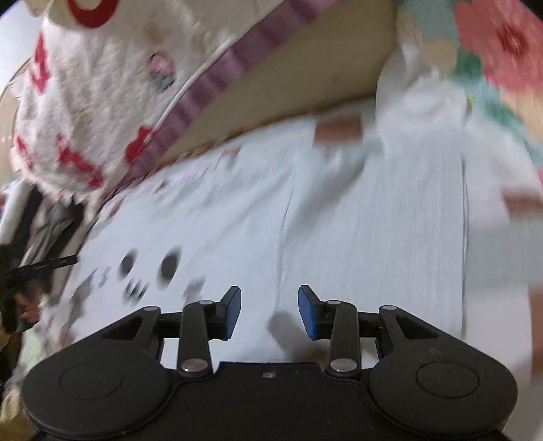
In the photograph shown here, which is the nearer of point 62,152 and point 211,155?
point 211,155

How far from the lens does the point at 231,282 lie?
0.247 meters

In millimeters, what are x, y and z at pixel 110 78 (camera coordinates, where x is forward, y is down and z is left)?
(368, -320, 322)

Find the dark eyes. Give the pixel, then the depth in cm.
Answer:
(168,265), 31.9 cm

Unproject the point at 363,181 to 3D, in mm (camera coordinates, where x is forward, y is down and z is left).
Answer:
(239, -54, -97)

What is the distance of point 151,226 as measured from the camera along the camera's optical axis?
1.333ft

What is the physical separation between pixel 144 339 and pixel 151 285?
27.6 centimetres

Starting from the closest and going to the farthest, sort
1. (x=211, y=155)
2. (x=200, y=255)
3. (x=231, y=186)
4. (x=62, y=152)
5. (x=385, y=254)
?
1. (x=385, y=254)
2. (x=200, y=255)
3. (x=231, y=186)
4. (x=211, y=155)
5. (x=62, y=152)

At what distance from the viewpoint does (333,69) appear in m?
0.301

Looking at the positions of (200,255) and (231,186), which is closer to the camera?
(200,255)

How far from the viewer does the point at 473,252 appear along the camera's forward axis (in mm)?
146

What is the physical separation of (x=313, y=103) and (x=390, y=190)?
9.12 inches

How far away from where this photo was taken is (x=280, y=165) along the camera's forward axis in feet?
1.032

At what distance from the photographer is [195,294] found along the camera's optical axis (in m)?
0.262

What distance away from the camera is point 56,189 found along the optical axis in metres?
0.816

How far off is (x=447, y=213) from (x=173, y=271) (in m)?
0.310

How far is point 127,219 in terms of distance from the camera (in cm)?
49.3

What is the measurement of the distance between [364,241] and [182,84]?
15.45 inches
